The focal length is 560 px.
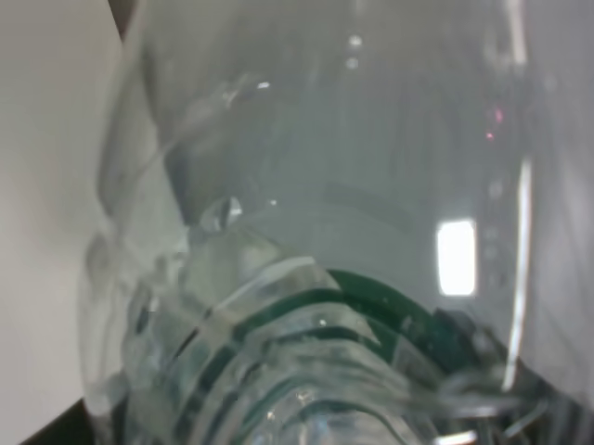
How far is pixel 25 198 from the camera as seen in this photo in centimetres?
21.9

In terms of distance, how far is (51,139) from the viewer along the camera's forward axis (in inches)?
9.01

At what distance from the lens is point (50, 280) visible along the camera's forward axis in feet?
0.742

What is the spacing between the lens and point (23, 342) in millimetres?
216

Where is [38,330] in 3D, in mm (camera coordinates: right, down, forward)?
(-101, 42, 221)

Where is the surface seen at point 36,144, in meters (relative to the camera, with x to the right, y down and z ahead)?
(-0.103, -0.031, 0.224)

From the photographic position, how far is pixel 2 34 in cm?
21.3

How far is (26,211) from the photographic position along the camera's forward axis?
0.219m

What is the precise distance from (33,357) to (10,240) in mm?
46

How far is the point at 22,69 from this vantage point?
0.722 feet

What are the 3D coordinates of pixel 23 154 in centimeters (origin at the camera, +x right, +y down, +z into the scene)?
(-10.6, -2.6, 21.9)

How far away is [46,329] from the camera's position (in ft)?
0.735

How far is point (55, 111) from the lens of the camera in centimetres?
23.1
